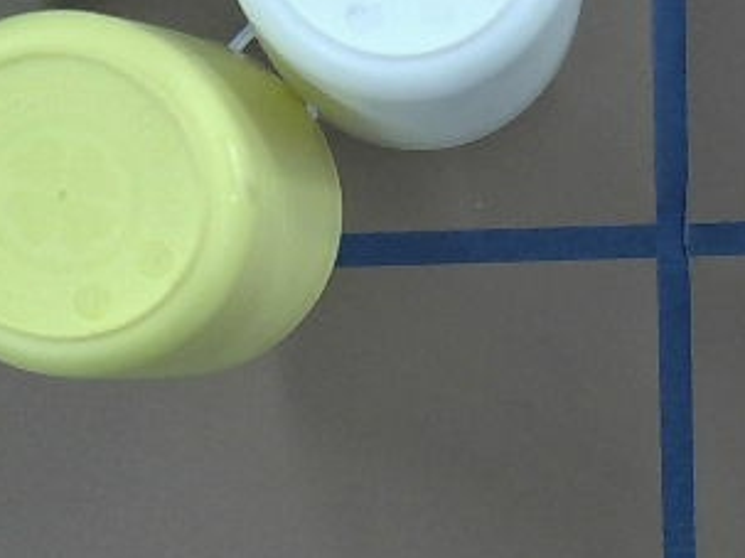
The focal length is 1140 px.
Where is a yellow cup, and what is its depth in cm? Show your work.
Location: (114, 195)
Endpoints: (111, 18), (111, 377)
Size in the image = 377 - 18 = 359 px
Physical size: about 5.6 cm
Distance = focal length * physical size / size in the image = 1140 * 5.6 / 359 = 17.8 cm
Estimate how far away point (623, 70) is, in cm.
33.4
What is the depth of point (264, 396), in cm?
33.8
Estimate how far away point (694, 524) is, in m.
0.347
